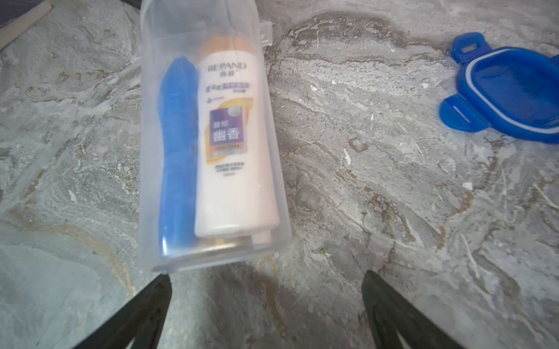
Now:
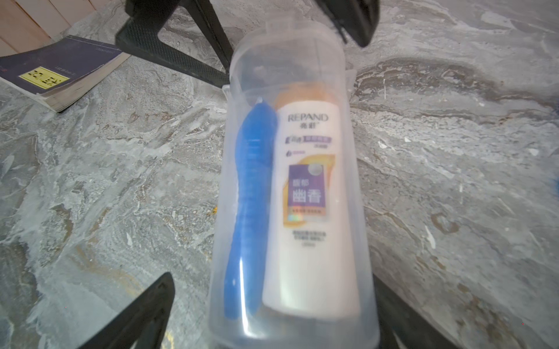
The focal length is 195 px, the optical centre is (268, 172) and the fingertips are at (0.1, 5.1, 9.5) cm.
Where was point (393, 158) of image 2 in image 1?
[322, 98]
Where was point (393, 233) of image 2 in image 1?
[319, 157]
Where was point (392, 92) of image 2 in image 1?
[324, 42]
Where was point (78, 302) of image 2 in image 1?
[21, 259]
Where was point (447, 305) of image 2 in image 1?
[356, 203]
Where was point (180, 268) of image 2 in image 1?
[129, 212]
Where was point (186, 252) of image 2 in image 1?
[135, 198]
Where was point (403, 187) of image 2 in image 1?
[329, 120]
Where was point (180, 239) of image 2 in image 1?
[128, 188]
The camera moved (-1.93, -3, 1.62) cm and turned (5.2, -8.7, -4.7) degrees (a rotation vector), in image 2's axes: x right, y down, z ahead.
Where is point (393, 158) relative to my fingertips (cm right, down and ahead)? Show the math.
In image 1: (322, 98)
Lens distortion: small, but non-square pixels can throw off triangulation
Depth ≈ 15.1 cm
Right of the camera = (x − centre x) × depth / focal length = (393 − 268) × 15.1 / 195 = 9.7 cm
Down from the camera = (y − centre y) × depth / focal length = (158 − 172) × 15.1 / 195 = -1.1 cm
Offset = (right, down, depth) − fingertips = (9.7, -1.1, 15.1) − (0.1, 5.1, 9.5) = (9.6, -6.2, 5.6) cm
Would the fingertips close on that exact spot? no
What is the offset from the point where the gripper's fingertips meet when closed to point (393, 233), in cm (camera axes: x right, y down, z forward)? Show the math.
In image 1: (319, 157)
Lens distortion: small, but non-square pixels can throw off triangulation
Depth ≈ 12.5 cm
Right of the camera ≈ 8.1 cm
Down from the camera ≈ 3.7 cm
Offset = (right, down, depth) − fingertips = (8.1, 3.7, 12.5) − (0.1, 5.1, 9.5) = (8.0, -1.4, 3.0) cm
Would the fingertips close on that exact spot? no
